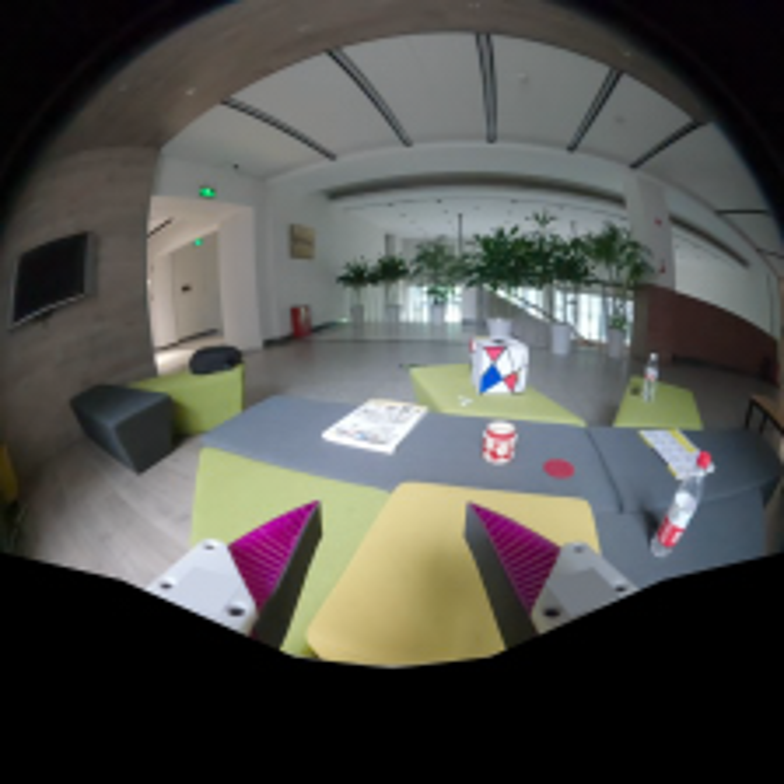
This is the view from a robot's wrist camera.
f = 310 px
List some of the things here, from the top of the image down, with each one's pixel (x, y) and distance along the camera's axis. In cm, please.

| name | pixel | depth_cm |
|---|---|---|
| framed picture | [302, 239] | 521.2 |
| green potted plant | [617, 253] | 292.2 |
| green potted plant | [495, 257] | 346.5 |
| green potted plant | [565, 264] | 330.9 |
| green potted plant | [435, 267] | 591.5 |
| green potted plant | [390, 271] | 616.0 |
| green potted plant | [355, 278] | 639.7 |
| black bag | [211, 358] | 180.2 |
| white patterned box | [498, 365] | 122.9 |
| white magazine | [379, 425] | 101.0 |
| red and white mug | [498, 439] | 75.4 |
| red round coaster | [554, 467] | 72.6 |

